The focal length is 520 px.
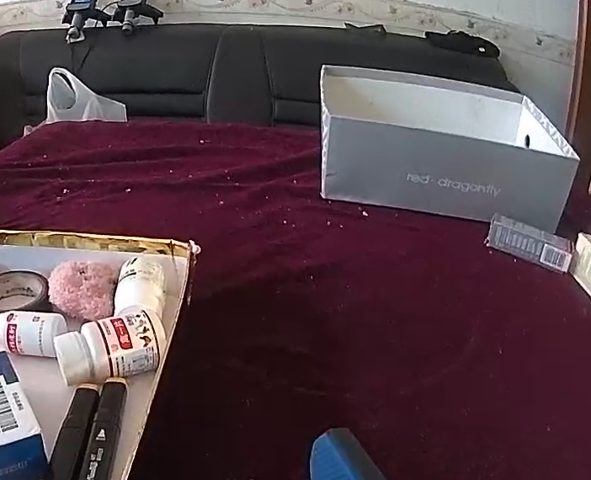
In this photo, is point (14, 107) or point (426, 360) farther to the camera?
point (14, 107)

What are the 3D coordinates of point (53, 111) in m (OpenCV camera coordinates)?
(-0.610, -0.353, 1.238)

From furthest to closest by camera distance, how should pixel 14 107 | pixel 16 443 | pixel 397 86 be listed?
pixel 14 107 > pixel 397 86 > pixel 16 443

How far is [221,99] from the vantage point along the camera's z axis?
146.6 cm

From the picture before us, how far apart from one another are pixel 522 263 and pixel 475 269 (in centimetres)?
6.7

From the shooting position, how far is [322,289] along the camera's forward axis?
40.2cm

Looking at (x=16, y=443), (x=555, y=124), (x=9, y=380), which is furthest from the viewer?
(x=555, y=124)

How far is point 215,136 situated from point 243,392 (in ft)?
1.633

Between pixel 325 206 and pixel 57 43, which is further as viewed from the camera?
pixel 57 43

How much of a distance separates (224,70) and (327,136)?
1.048 m

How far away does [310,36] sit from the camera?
1523 mm

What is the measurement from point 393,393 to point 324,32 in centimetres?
144.9

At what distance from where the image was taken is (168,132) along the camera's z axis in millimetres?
726

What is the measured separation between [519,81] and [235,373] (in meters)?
1.764

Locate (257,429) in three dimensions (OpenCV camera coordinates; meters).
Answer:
(-0.018, 0.100, 0.268)

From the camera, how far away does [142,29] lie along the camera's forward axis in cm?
150.7

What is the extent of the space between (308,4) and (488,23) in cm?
62.7

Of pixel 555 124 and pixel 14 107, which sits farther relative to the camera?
pixel 555 124

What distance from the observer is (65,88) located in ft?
4.146

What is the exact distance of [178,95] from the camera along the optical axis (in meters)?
1.473

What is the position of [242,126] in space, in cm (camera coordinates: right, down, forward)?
(-7.2, -16.8, 76.6)

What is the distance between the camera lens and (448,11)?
5.283ft

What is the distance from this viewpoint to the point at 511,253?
0.499 meters
